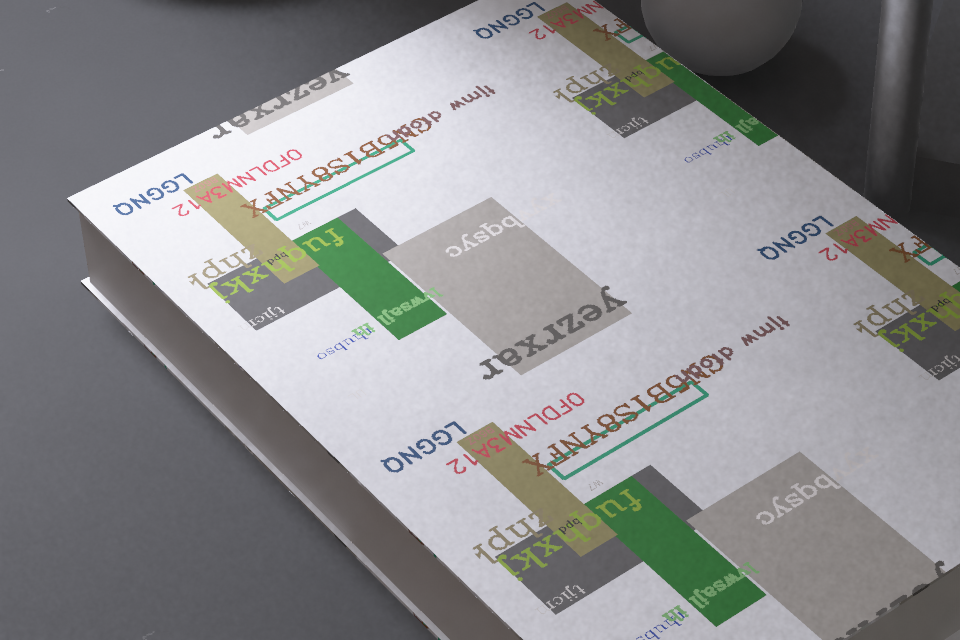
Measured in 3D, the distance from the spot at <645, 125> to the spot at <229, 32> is 138 millimetres.
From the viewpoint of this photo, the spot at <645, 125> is 683 millimetres away.
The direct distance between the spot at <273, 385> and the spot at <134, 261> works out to 55 millimetres.
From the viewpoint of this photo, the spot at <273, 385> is 619 millimetres away.
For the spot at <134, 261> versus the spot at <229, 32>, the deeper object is the spot at <229, 32>.
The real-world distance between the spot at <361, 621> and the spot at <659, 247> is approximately 116 millimetres.
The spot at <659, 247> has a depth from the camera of 650 millimetres.
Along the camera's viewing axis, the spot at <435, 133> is 682 millimetres out.
